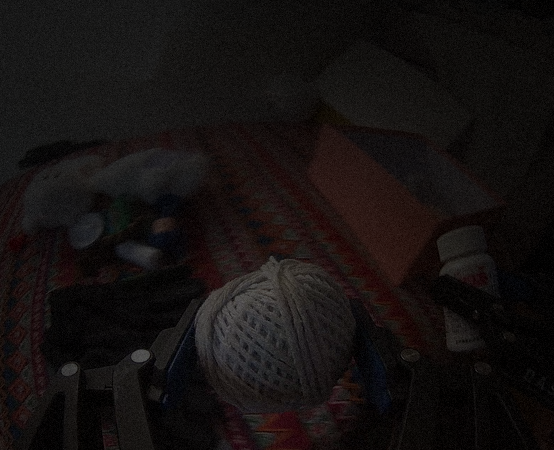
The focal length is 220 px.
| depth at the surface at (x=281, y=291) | 8.3 cm. |
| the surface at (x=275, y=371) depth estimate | 7.1 cm. |
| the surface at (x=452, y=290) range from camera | 13.2 cm. |
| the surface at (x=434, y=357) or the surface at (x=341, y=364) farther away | The surface at (x=434, y=357). |
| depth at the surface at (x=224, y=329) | 7.8 cm. |
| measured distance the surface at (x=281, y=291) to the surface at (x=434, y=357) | 28.9 cm. |
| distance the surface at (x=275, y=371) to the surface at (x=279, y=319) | 2.2 cm. |
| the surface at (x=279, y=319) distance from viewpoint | 7.6 cm. |
